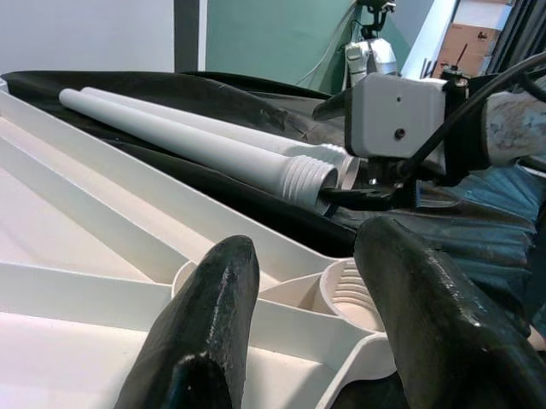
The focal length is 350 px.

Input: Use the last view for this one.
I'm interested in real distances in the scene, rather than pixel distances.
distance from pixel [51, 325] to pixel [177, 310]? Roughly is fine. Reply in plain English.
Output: The real-world distance between pixel [51, 325] and pixel [177, 310] is approximately 0.12 meters.
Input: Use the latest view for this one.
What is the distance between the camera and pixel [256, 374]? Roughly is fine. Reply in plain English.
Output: Seen from the camera, pixel [256, 374] lies at a depth of 0.15 meters.
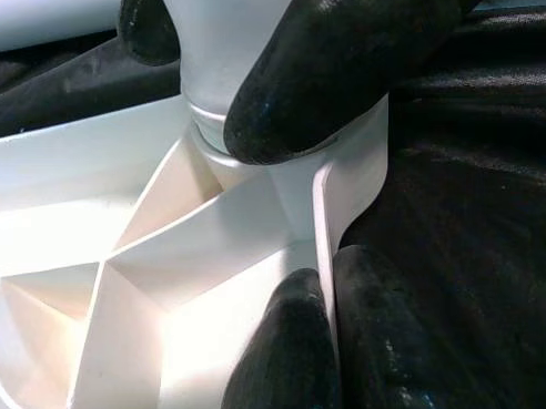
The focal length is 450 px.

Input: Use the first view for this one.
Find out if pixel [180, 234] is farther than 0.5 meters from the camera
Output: no
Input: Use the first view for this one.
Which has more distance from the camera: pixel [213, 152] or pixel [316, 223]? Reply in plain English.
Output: In terms of distance to the camera, between pixel [316, 223] and pixel [213, 152] the larger belongs to pixel [213, 152].
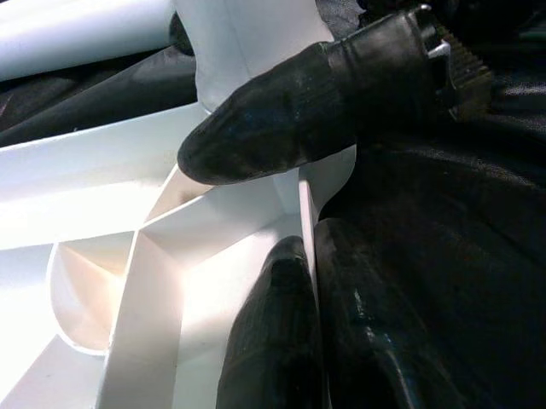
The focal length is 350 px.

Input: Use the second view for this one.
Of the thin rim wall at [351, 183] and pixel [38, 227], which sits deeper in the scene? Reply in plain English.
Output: Of the thin rim wall at [351, 183] and pixel [38, 227], the more remote from the camera is pixel [38, 227].
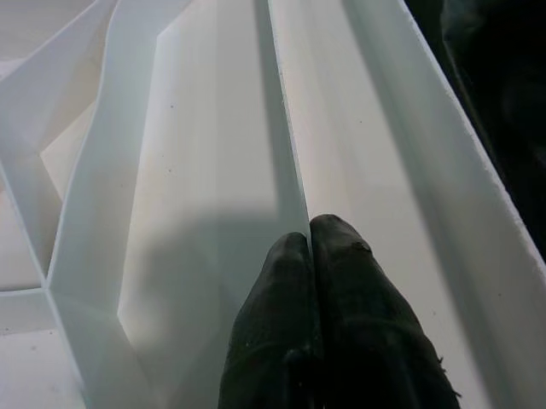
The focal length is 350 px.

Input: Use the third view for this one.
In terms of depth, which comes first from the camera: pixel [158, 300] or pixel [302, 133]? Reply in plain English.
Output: When pixel [158, 300] and pixel [302, 133] are compared by distance to the camera, the closer is pixel [302, 133].
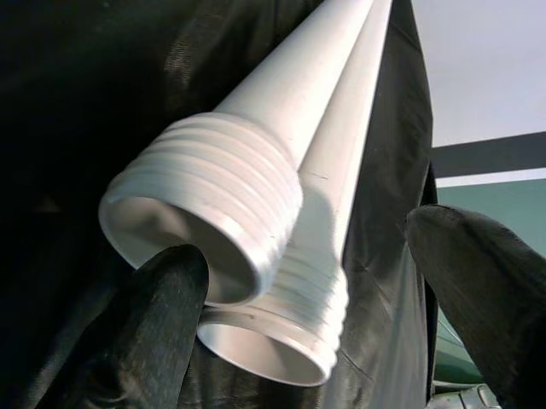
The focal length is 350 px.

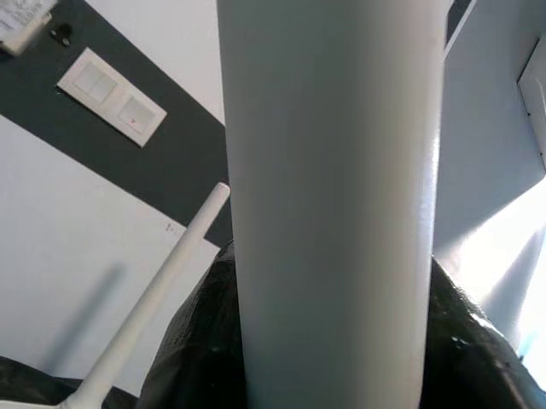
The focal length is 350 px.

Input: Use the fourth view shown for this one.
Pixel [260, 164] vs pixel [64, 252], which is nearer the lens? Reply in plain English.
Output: Of pixel [260, 164] and pixel [64, 252], the camera is closer to pixel [64, 252].
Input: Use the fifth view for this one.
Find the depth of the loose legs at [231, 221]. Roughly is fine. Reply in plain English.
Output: The estimated depth of the loose legs at [231, 221] from the camera is 0.08 meters.
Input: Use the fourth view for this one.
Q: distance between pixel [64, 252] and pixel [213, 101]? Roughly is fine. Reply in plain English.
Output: A straight line from pixel [64, 252] to pixel [213, 101] would be 0.10 meters long.
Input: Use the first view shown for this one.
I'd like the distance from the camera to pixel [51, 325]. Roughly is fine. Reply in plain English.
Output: Pixel [51, 325] has a depth from the camera of 0.15 meters.
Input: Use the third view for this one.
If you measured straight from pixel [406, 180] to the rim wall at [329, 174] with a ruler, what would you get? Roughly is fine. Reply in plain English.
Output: Straight-line distance, pixel [406, 180] to the rim wall at [329, 174]: 0.03 meters.
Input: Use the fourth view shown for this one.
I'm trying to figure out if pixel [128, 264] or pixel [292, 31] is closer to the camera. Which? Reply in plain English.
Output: In the comparison between pixel [128, 264] and pixel [292, 31], the closer to the camera is pixel [128, 264].
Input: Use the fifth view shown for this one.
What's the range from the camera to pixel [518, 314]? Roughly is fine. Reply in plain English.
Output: From where the picture was taken, pixel [518, 314] is about 0.06 meters away.
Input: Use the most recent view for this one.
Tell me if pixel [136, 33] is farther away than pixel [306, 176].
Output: yes
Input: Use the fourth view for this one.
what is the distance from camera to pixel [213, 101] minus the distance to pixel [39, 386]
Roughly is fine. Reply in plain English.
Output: Subtracting the depth of pixel [39, 386] from that of pixel [213, 101] gives 0.06 meters.
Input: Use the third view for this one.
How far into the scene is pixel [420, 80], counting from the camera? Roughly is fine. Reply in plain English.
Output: Looking through the camera, pixel [420, 80] is about 0.08 meters away.
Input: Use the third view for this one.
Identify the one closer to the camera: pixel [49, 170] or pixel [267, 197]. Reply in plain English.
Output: Out of pixel [49, 170] and pixel [267, 197], closest to the camera is pixel [267, 197].
